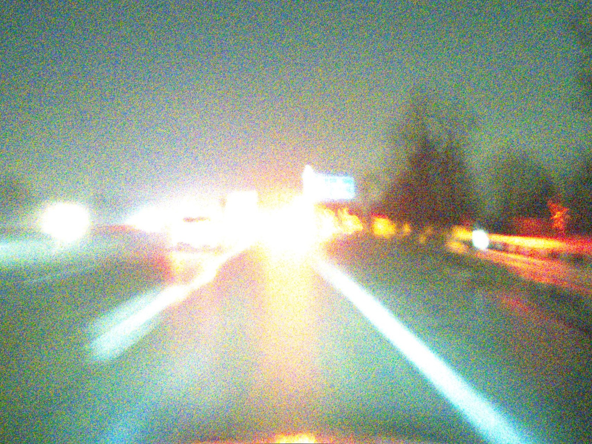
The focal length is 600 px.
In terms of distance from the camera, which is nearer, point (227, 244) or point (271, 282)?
point (271, 282)

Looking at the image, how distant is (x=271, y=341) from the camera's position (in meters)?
7.71

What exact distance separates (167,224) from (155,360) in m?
20.4

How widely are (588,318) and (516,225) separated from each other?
69.6 feet

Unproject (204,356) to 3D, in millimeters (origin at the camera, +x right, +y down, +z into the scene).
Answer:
(-1040, 1454, 6786)

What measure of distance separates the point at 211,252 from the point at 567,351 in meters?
20.7

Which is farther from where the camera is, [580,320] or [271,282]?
[271,282]

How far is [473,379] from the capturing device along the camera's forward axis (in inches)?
233

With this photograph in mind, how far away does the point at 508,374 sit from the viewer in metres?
6.12

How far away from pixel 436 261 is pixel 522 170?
30.4ft

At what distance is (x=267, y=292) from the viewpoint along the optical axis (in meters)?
12.9

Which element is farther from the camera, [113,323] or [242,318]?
[242,318]

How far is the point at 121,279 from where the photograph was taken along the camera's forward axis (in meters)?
15.1

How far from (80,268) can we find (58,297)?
6160mm

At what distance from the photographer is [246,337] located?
784 centimetres

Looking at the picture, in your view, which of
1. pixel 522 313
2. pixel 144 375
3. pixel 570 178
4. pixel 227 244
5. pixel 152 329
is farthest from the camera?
pixel 227 244

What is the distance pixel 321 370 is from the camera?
244 inches

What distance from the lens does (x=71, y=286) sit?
13.5 meters

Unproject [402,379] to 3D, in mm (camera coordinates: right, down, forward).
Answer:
(1051, 1478, 5918)

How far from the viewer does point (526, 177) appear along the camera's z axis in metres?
28.8

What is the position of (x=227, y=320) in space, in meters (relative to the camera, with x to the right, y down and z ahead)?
(-1.06, 1.46, 9.21)

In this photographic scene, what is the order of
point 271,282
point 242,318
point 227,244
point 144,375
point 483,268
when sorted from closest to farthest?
point 144,375 < point 242,318 < point 271,282 < point 483,268 < point 227,244

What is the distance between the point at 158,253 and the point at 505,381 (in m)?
21.8
